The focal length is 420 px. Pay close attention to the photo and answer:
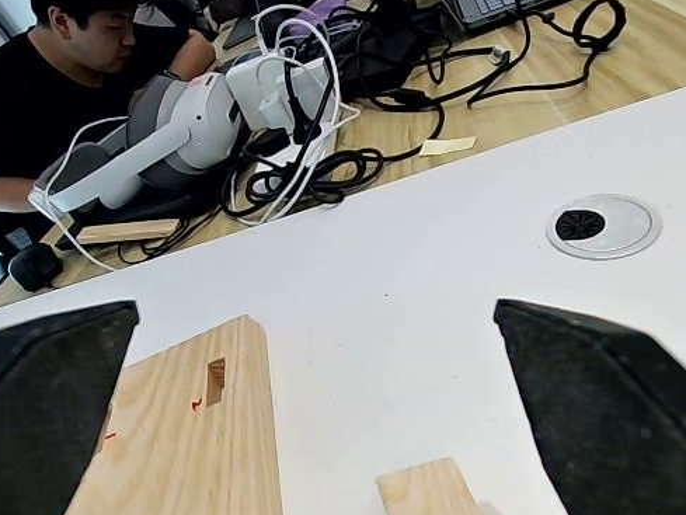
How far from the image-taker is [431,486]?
173 mm

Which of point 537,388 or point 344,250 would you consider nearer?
point 537,388

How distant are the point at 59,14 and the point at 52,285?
60.8cm

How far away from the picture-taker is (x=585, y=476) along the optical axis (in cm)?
6.9

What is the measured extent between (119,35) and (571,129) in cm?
91.3

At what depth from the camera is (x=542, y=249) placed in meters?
0.28

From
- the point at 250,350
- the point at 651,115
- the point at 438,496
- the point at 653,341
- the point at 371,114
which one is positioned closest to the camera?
the point at 653,341

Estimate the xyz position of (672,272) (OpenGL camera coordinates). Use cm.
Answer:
(17.2, -0.9, -23.5)

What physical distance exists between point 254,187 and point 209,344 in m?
0.24

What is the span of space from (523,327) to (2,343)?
93 mm

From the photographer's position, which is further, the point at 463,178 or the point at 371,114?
the point at 371,114

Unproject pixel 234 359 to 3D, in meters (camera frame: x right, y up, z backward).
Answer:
(-0.069, -0.065, -0.263)

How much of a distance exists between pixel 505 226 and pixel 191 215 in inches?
14.80

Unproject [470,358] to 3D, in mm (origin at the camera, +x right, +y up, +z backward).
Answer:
(70, -56, -237)

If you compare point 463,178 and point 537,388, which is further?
point 463,178

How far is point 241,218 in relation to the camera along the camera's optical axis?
47.9 cm

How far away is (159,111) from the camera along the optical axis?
0.49 meters

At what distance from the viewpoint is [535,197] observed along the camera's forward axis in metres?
0.32

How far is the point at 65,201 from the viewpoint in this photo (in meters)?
0.51

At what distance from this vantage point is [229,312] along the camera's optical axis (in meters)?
0.35

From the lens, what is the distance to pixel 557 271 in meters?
0.26

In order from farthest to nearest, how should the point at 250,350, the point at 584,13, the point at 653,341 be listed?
the point at 584,13 > the point at 250,350 > the point at 653,341
